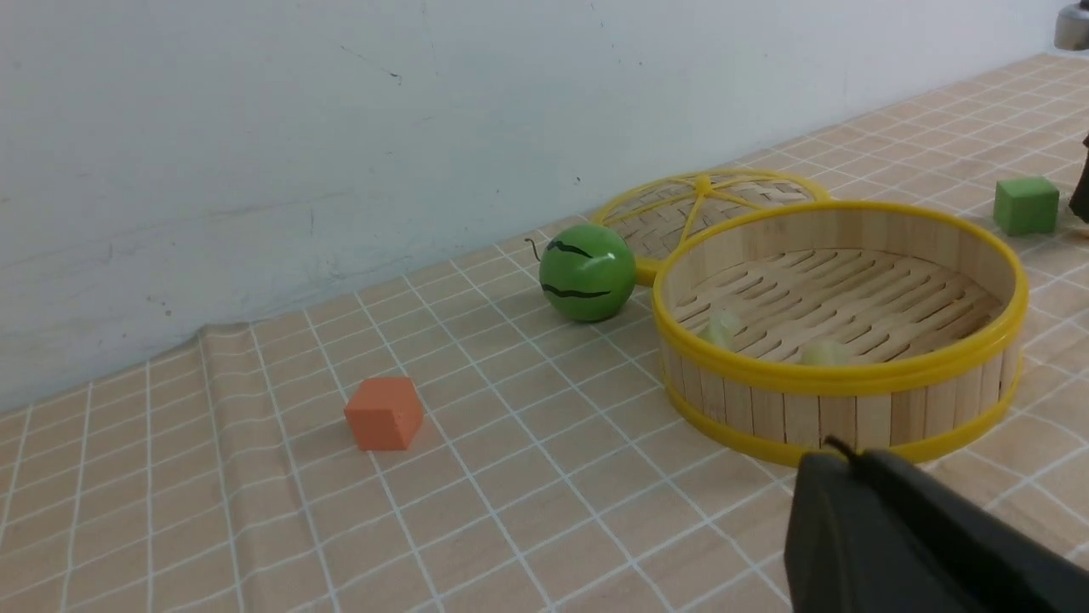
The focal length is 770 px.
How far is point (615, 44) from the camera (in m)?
0.753
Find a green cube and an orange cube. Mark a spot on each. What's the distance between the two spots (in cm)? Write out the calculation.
Green cube: at (1026, 197), depth: about 59.3 cm
Orange cube: at (384, 411), depth: about 49.6 cm
Offset across the image: about 49.7 cm
Depth offset = 59.3 - 49.6 = 9.7 cm
Total distance = sqrt(offset across the image^2 + depth offset^2) = sqrt(49.7^2 + 9.7^2) = 50.6 cm
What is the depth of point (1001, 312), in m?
0.451
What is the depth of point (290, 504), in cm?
48.6
